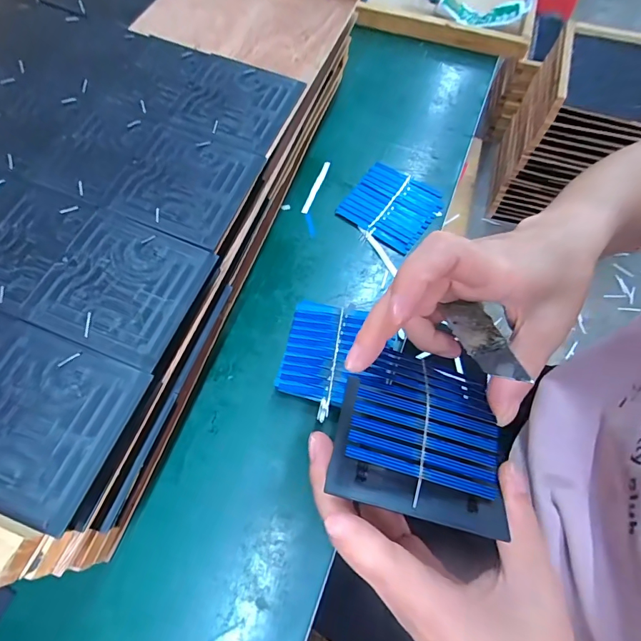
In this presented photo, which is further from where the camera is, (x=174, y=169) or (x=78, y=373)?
(x=174, y=169)

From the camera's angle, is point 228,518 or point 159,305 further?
point 228,518

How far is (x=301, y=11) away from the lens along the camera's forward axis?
335 millimetres

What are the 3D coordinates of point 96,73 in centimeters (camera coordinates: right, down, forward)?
(-16.7, -18.4, 29.1)

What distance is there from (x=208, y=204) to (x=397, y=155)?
0.720 feet

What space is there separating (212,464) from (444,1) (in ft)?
1.80

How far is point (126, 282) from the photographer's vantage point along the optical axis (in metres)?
0.22

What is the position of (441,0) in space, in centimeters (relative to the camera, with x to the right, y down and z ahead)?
(13.9, -37.1, 46.5)

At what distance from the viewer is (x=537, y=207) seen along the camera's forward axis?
120.6cm

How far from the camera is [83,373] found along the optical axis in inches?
7.86

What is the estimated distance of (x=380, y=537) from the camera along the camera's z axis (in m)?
0.15

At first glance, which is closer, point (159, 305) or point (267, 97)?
point (159, 305)

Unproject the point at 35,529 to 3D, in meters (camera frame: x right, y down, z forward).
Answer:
(-0.124, 0.091, 0.170)

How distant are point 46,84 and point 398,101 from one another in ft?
1.05

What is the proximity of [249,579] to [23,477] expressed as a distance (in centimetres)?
13.9

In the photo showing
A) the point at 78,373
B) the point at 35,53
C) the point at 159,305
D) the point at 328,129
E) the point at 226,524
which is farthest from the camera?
the point at 328,129

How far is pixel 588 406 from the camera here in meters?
0.31

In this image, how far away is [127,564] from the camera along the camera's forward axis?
237 mm

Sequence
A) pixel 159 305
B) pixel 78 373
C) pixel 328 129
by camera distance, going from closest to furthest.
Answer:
pixel 78 373 < pixel 159 305 < pixel 328 129

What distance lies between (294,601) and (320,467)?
0.358ft

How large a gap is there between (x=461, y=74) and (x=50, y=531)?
534 millimetres

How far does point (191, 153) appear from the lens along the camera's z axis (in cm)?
26.3

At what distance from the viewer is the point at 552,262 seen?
7.76 inches
